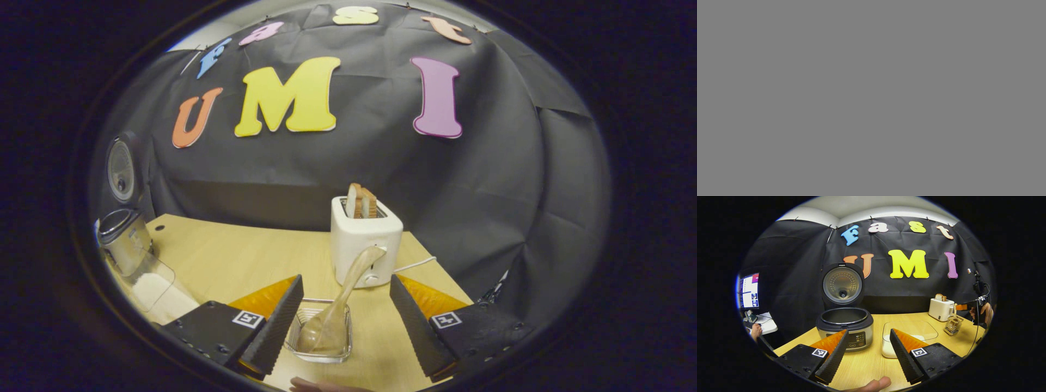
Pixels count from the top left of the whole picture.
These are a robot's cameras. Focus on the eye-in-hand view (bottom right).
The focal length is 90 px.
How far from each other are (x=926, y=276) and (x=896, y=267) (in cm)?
25.9

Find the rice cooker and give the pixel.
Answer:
(844, 327)

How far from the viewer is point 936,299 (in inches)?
19.54

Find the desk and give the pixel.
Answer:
(866, 364)

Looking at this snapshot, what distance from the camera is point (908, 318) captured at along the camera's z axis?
560 millimetres

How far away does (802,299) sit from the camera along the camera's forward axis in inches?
26.07

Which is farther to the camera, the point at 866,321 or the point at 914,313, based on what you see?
the point at 914,313

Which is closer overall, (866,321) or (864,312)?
(866,321)

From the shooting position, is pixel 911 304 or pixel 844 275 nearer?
pixel 844 275

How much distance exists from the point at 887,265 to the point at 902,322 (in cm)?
50.9

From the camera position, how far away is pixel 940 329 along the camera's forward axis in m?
0.324

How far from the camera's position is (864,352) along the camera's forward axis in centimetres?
25.5

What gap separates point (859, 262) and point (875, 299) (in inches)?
16.35

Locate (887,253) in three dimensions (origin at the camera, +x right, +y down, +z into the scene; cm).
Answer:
(14.3, -40.3, 65.0)

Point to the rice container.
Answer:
[889,348]

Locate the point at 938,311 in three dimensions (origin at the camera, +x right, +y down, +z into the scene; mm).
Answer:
(456, 124, 441)

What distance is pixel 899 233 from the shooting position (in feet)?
1.929

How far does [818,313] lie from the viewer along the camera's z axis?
0.786 meters

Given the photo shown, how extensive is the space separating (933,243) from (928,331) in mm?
806

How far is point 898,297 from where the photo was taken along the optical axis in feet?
2.197
